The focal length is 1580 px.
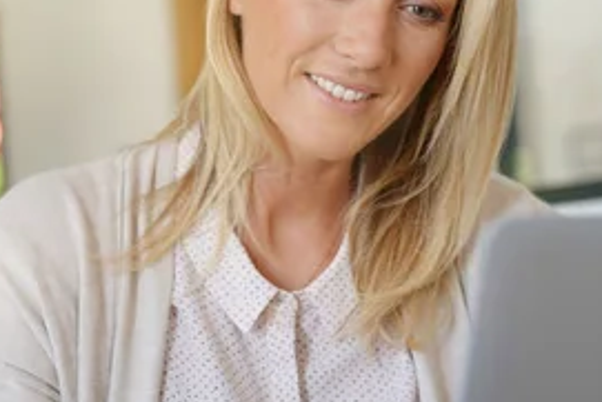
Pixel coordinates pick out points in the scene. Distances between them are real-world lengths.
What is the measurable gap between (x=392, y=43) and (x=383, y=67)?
2 cm

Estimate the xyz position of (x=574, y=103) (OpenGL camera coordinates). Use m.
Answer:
(0.61, 0.22, -3.56)

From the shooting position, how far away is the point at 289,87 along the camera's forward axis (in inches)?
53.0

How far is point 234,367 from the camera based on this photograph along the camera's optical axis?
129 cm

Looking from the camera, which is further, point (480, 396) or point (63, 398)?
point (63, 398)

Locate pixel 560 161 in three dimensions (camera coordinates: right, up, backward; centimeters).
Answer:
(58, 9, -358)

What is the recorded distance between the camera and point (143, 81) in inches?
161

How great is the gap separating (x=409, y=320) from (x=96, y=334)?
0.26m

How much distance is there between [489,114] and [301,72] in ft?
0.60

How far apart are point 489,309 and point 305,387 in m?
0.64

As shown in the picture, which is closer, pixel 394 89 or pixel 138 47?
pixel 394 89

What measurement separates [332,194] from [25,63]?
2948 mm

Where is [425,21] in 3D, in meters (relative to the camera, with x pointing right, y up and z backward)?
(0.11, 0.15, -1.35)

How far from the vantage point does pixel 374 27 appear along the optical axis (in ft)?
4.29

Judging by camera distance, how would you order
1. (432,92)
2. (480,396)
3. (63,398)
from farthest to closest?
(432,92) → (63,398) → (480,396)

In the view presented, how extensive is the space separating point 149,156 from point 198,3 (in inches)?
105

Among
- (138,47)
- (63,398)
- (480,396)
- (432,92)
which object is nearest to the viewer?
(480,396)

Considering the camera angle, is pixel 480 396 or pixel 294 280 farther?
pixel 294 280

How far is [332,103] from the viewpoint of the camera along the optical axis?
52.4 inches

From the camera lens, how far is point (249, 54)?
1391mm

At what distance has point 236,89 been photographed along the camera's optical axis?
1.36m

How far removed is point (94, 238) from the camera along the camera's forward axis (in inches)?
50.3

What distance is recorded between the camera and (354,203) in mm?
1405
